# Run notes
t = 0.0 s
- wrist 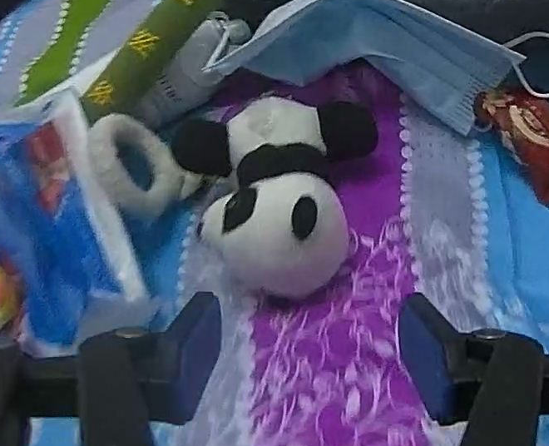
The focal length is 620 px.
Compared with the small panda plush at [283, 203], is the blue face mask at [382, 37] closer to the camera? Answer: No.
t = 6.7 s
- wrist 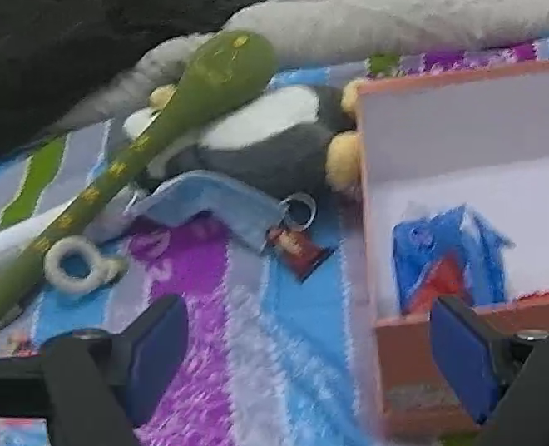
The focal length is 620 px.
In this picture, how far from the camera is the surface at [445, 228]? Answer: 44.2 cm.
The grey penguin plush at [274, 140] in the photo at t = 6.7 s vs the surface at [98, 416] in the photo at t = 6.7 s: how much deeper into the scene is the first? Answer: 53.0 cm.
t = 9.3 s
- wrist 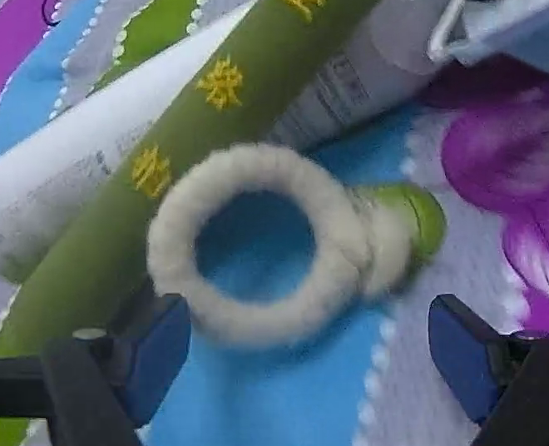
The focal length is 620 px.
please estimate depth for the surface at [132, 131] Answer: 21.7 cm.
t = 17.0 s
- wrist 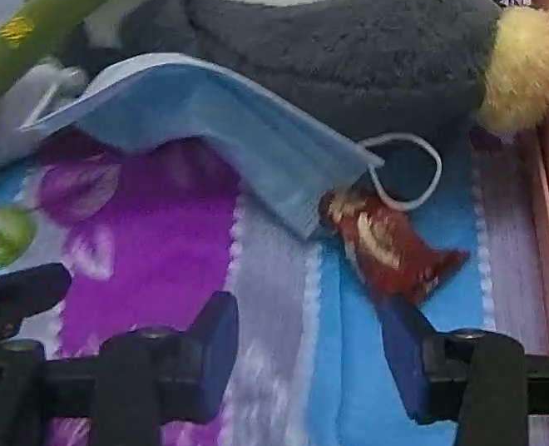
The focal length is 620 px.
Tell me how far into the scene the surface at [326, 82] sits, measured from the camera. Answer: 24.8 cm.
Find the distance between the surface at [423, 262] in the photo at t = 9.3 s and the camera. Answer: 18.4 cm.
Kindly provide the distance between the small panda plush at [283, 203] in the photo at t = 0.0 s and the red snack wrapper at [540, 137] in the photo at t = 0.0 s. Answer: 12.9 cm.
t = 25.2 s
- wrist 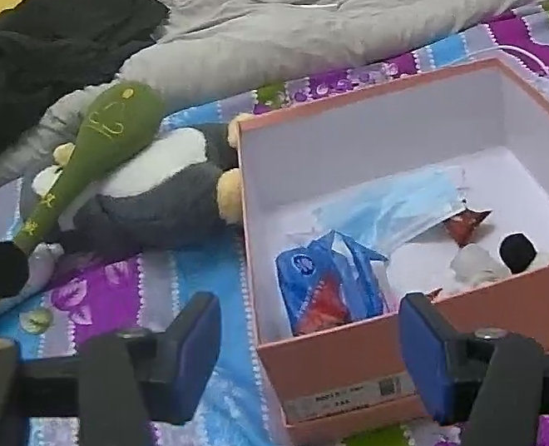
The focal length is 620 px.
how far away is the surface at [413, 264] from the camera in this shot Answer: 59.2 cm.
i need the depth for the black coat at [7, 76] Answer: 87.0 cm.
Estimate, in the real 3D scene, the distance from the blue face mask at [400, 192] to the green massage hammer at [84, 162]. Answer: 35.3 cm.
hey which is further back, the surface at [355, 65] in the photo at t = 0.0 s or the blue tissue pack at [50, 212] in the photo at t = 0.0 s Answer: The surface at [355, 65] in the photo at t = 0.0 s.
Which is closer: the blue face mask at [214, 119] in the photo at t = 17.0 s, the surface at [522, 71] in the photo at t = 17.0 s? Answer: The surface at [522, 71] in the photo at t = 17.0 s.
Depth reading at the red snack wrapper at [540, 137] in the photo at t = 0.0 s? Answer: 27.6 cm.
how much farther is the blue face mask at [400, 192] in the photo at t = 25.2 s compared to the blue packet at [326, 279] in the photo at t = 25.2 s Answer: 14.2 cm.
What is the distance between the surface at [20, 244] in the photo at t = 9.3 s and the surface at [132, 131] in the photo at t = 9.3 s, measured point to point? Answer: 7.3 cm.
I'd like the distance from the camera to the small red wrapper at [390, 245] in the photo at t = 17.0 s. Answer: 25.6 cm.
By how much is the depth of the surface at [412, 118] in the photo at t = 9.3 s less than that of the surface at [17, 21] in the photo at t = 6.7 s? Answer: 64.6 cm.
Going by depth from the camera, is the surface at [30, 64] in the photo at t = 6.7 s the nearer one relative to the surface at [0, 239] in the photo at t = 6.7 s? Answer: No.
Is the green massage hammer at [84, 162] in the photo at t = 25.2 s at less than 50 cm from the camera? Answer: No.
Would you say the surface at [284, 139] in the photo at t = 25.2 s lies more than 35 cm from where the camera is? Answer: Yes.
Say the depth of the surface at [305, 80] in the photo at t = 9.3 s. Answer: 17.7 cm.
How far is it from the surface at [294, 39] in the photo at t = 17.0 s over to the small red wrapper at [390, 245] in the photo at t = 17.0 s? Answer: 9.5 cm.
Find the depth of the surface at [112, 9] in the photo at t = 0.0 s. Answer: 49.5 cm.
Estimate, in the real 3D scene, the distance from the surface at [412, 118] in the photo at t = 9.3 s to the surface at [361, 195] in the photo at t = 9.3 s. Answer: 3.6 cm.
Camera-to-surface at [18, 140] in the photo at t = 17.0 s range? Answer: 31.5 cm.
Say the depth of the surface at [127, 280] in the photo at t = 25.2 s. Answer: 67.8 cm.
